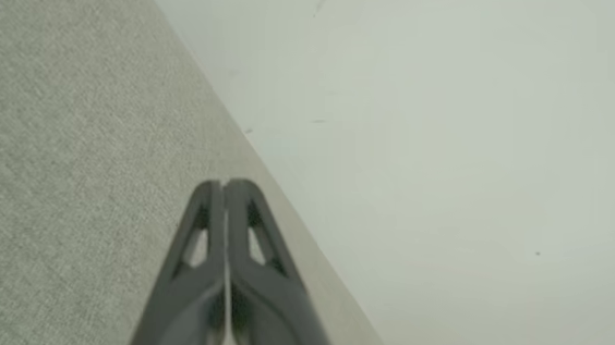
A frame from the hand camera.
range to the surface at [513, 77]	23.5 inches
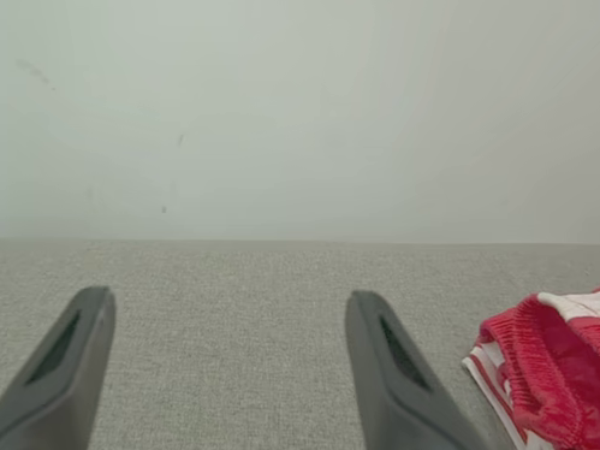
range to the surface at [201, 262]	16.9 inches
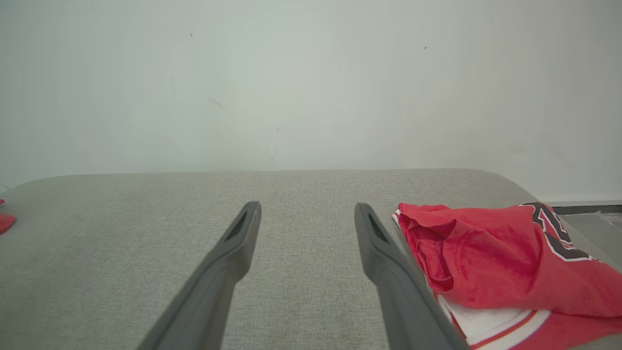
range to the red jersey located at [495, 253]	8.2 inches
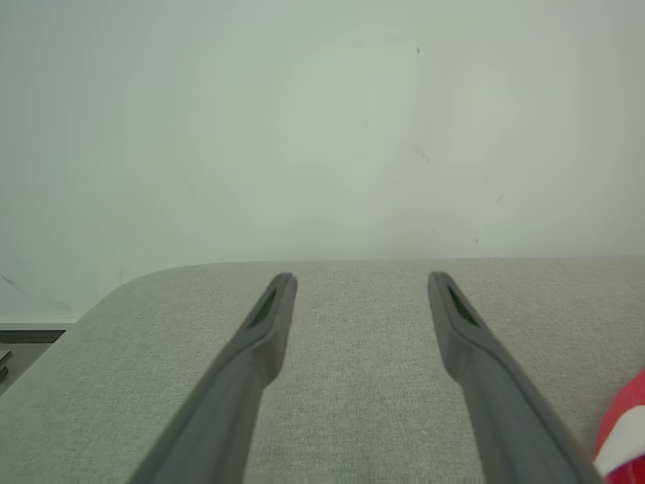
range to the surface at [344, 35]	19.7 inches
